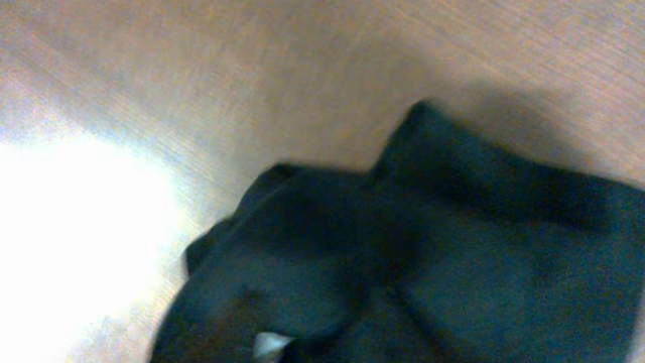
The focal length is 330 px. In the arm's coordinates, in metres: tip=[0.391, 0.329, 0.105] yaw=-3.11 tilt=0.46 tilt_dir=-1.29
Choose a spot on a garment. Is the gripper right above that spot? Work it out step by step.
Garment: at (456, 256)
Spot straight below the gripper: (340, 242)
Error right in the picture ≈ 0.067 m
Error up in the picture ≈ -0.006 m
Picture right, in the arm's axes = (cos(yaw), sin(yaw)) = (cos(-3.11), sin(-3.11)) = (-1.000, -0.032)
Picture up, in the arm's axes = (-sin(yaw), cos(yaw)) = (0.032, -1.000)
Move = error right × picture right + error up × picture up = 0.067 × (-1.000, -0.032) + (-0.006) × (0.032, -1.000) = (-0.067, 0.004) m
Goal = tip + move = (0.391, 0.329) + (-0.067, 0.004) = (0.324, 0.333) m
Distance to move = √((-0.067)² + 0.004²) = 0.067 m
Lined up (within 0.02 m)? 0.067 ≥ 0.02, so no
